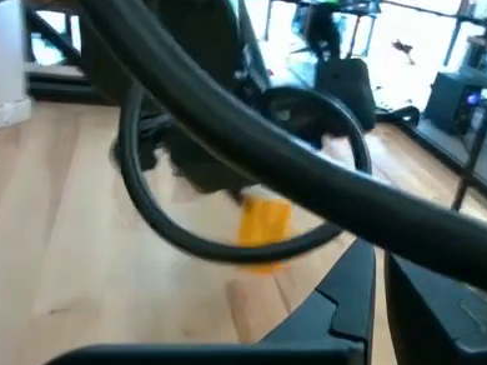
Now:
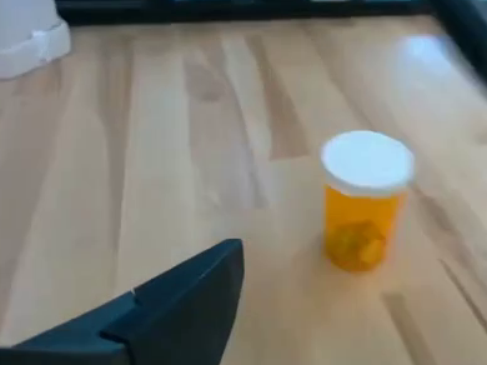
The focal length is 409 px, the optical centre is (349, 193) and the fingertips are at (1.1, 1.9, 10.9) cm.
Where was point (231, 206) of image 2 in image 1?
[137, 228]
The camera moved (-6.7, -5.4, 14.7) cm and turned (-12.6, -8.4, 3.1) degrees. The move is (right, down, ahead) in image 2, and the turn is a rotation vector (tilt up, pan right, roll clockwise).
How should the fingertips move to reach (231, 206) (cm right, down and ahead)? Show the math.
In image 1: (137, 228)
Lens distortion: small
Corrected for the turn = (137, 228) rotated by (12.6, 8.4, -3.1) degrees = (208, 147)
Shift in y = 147 - 206 = -59 px
Pixels from centre = 147 - 193 = -46 px
Depth = (focal length * move down - pixels from centre * move ahead) / shift = (409 * (-5.4) - (-46) * 14.7) / (-59) = (-2208.6 - (-676.2)) / (-59) = -1532.4 / (-59) = 26.0 cm
Right of the camera = (x - centre x) * depth / focal length = (231 - 349) * 26.0 / 409 = -7.5 cm
Down from the camera = (y - centre y) * depth / focal length = (206 - 193) * 26.0 / 409 = 0.8 cm
Offset = (right, down, depth) - fingertips = (-7.5, 0.8, 26.0) - (1.1, 1.9, 10.9) = (-8.6, -1.1, 15.1) cm
Would the fingertips close on that exact spot? no
